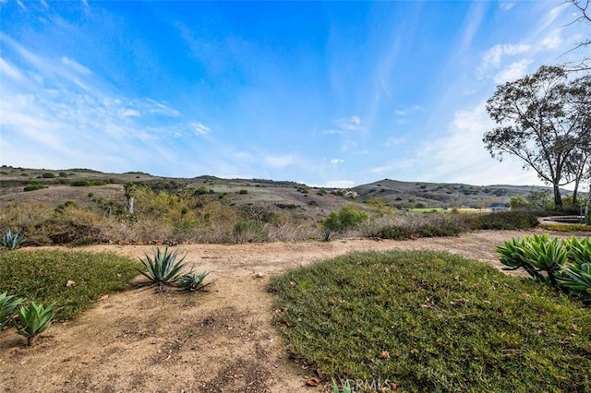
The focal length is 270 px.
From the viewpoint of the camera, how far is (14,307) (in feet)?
9.77

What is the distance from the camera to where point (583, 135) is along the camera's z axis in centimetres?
1177

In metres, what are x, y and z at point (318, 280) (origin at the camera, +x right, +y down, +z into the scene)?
(0.39, 1.44, 4.62)

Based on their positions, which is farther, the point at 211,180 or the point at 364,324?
the point at 211,180

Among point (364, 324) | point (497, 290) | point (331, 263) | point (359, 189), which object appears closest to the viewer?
point (364, 324)

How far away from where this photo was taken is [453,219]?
11.8m

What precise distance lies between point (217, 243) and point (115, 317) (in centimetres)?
530

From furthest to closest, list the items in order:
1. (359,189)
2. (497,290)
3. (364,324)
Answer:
(359,189)
(497,290)
(364,324)

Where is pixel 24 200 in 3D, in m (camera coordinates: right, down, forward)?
(-22.23, 0.34, 22.25)

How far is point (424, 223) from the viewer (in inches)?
414

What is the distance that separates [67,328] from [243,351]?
2227mm

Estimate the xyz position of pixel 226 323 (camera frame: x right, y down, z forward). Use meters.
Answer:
(-0.87, 1.60, 3.43)

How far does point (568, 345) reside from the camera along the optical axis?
101 inches

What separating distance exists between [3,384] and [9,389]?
125 millimetres

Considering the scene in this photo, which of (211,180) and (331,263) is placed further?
(211,180)

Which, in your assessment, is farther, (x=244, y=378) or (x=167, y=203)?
(x=167, y=203)

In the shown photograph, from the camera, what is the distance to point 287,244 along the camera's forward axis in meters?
8.59

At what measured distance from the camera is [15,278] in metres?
4.23

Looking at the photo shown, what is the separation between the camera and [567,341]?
2596 mm

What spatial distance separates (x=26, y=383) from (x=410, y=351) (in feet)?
11.3

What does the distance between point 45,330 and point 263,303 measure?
2.59 meters

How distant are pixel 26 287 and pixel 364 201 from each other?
3497cm

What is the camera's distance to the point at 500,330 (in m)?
2.84
